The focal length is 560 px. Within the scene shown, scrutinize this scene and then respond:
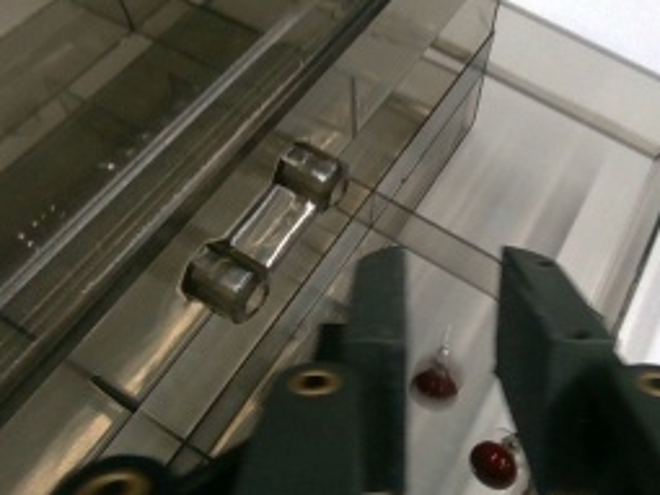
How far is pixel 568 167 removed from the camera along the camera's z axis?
21.2 cm

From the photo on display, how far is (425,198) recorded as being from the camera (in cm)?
21.0

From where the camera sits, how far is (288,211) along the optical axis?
103 millimetres

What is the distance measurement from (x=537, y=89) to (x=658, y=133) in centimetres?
4.0

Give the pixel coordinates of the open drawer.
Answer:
[619,143]

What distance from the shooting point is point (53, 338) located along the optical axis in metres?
0.08

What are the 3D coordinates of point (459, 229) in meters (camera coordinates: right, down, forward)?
(0.047, -0.007, 0.201)

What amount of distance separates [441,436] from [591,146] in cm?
13.2

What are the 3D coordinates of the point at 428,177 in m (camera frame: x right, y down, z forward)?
(0.036, -0.025, 0.203)

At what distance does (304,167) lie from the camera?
4.04 inches

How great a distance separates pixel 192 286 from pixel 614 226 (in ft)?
0.54

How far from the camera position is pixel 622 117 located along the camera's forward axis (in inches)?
6.40

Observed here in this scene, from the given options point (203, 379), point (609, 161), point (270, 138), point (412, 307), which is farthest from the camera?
point (609, 161)

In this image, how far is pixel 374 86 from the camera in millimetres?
126

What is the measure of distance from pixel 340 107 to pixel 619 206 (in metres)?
0.14

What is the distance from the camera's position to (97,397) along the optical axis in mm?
90

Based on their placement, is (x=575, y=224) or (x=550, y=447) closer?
(x=550, y=447)

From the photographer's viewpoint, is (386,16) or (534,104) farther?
(534,104)
